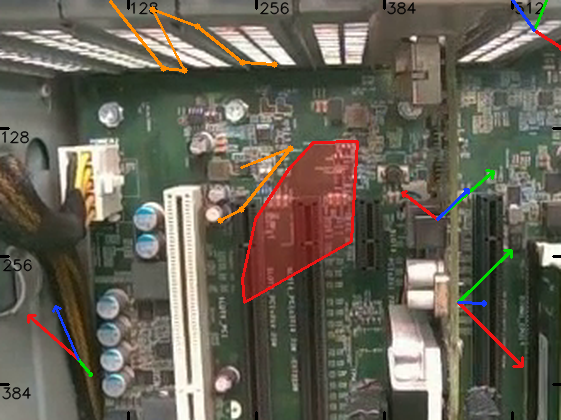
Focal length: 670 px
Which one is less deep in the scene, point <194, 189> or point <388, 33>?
point <388, 33>
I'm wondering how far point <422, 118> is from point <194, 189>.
~7.9 centimeters
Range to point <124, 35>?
~14.5 centimeters
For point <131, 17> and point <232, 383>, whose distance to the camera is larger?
point <232, 383>
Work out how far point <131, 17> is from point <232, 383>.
~14.5 centimeters
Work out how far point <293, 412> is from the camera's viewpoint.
~24.1 centimeters
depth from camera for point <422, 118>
~22.4 centimeters
